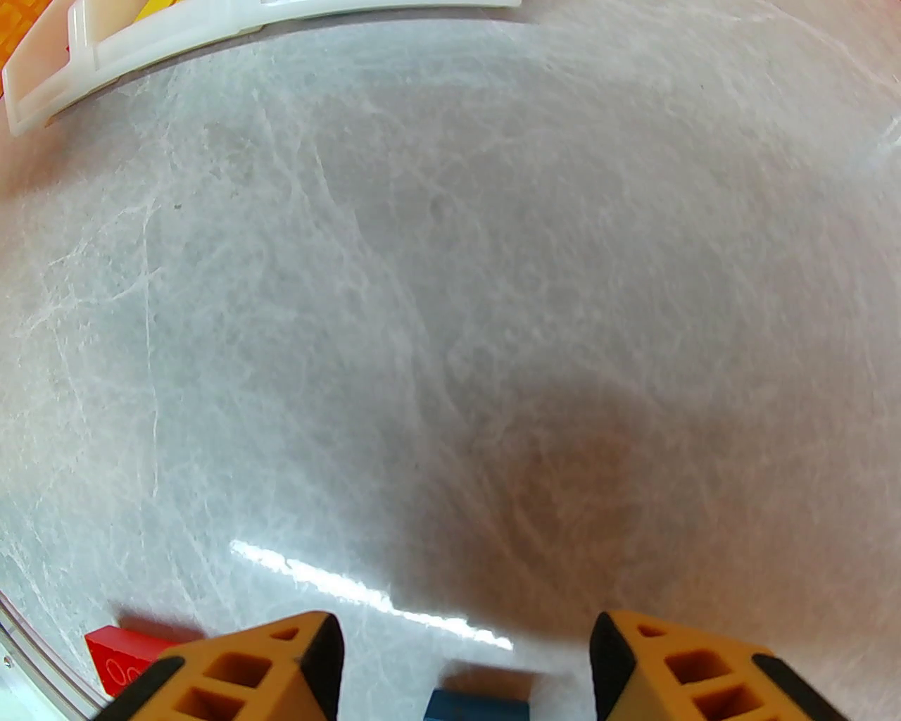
gripper has to go left to reach the red lego? True or false?
True.
If we only count the gripper's forward direction, how far is the red lego from the fingertips? Use a full sentence.
Ignoring sideways offset, the red lego is ahead of the fingertips along the tool axis by 6 millimeters.
To aim at the red lego, must I shift up or down in what my camera sees? Use a full sentence.
To point straight at the red lego, the robot's hand shifts in its camera picture down.
